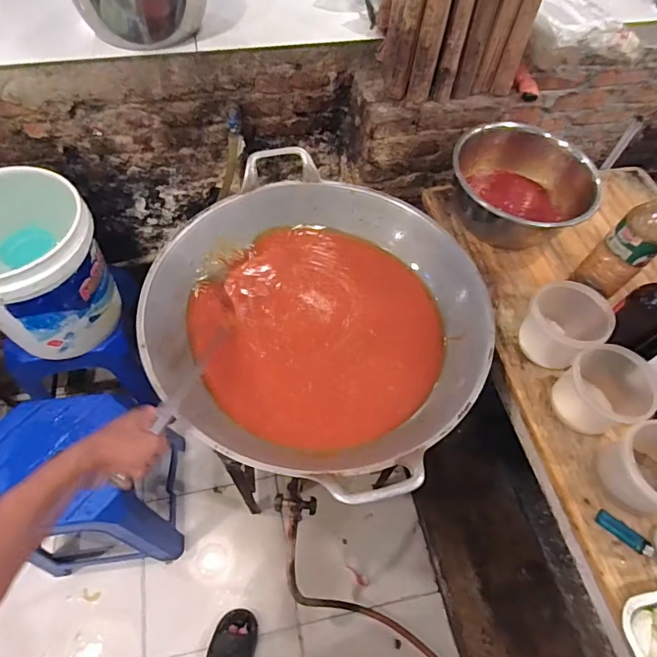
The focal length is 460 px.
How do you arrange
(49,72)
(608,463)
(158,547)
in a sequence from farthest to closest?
(158,547) > (49,72) > (608,463)

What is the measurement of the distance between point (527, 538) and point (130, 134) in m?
1.46

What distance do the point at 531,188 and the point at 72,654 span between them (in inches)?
61.31

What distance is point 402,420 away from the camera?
2.500 feet

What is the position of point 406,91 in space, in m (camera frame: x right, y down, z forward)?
(0.148, -0.454, 0.883)

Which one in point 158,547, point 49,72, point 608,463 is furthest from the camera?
point 158,547

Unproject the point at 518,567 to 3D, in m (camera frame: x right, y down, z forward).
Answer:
(0.533, 0.669, 1.305)

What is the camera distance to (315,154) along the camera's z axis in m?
1.15

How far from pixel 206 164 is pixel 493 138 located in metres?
0.65

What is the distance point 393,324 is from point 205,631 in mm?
973

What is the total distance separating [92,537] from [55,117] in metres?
1.07

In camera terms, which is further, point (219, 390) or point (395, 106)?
point (395, 106)

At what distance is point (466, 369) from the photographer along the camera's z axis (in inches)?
29.74

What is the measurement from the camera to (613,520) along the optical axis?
67.9 cm

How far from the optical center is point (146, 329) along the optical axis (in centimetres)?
73.6

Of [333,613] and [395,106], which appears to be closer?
[395,106]

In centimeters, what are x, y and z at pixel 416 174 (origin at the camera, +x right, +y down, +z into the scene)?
(19.9, -35.0, 104.5)

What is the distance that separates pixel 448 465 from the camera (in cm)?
138.9

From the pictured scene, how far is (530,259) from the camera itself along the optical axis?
0.93 m

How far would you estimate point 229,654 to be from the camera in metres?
1.12

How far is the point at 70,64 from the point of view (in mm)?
834

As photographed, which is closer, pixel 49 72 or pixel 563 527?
pixel 563 527

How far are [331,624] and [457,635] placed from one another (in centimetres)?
31.9
